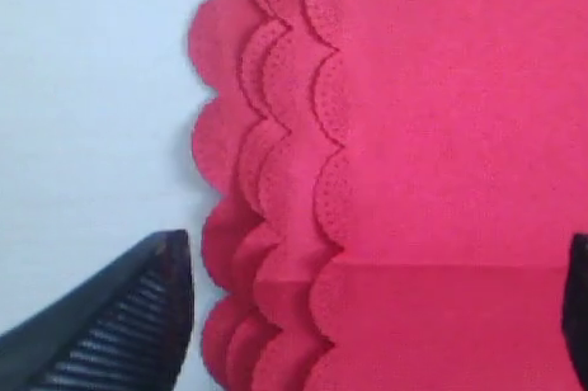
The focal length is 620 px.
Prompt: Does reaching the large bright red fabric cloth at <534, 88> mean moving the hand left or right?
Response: right

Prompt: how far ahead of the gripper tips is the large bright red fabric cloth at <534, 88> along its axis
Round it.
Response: ~12 cm

